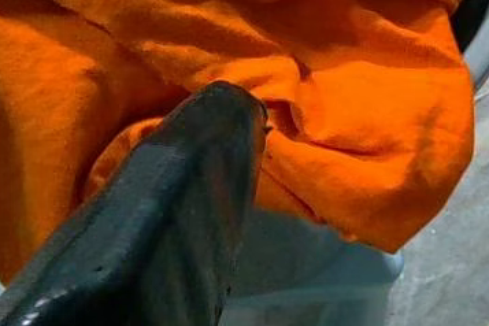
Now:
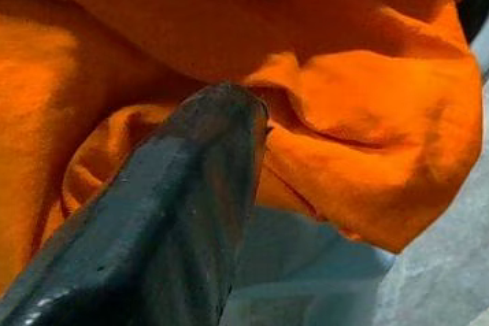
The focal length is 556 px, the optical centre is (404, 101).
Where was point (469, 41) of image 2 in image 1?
[461, 51]
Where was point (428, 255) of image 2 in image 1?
[439, 263]
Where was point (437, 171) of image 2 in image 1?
[429, 176]
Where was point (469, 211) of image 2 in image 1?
[479, 218]
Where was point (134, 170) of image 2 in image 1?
on the gripper
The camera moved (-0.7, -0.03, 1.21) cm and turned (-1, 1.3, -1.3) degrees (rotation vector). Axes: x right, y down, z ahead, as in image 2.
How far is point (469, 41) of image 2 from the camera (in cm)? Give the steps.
Match in image 1: (461, 51)
Lens distortion: small
Without the rotation = (461, 51) rotated by (1, -1.3, 1.3) degrees = (450, 42)
Disparity in x = 450 - 469 = -19 px
Pixels from centre = 450 - 404 = 46 px
Depth = (focal length * move right - pixels from centre * move ahead) / disparity = (556 * (-0.7) - 46 * 1.21) / (-19) = (-389.2 - 55.66) / (-19) = -444.86 / (-19) = 23.4 cm
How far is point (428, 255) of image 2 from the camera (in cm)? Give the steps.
Match in image 1: (439, 263)
Lens distortion: small
Without the rotation = (439, 263) rotated by (1, -1.3, 1.3) degrees = (423, 253)
Disparity in x = 423 - 428 = -5 px, too small to triangulate
Depth ≈ 78.6 cm
